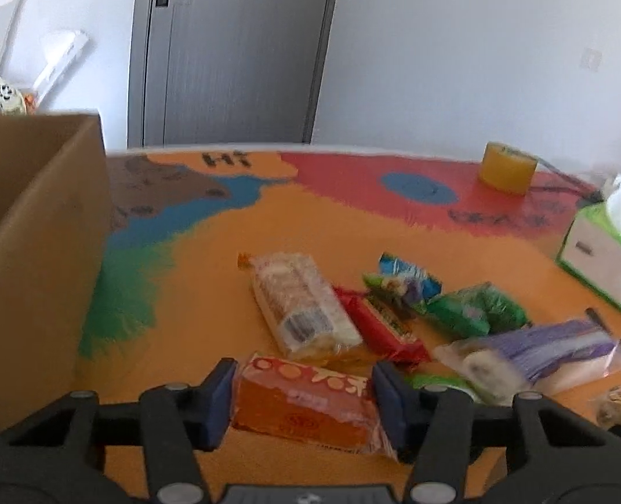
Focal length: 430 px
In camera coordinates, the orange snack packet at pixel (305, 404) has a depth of 12.7 cm.
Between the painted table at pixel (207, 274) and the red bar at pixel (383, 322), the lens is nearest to the red bar.
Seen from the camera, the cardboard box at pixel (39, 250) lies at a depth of 13.8 cm.
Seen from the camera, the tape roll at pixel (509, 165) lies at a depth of 53.5 cm.
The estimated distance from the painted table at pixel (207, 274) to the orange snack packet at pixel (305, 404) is 16.9 cm.
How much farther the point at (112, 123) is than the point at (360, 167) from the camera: 114.2 cm.
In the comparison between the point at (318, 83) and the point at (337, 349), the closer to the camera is the point at (337, 349).
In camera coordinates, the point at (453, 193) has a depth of 49.6 cm.
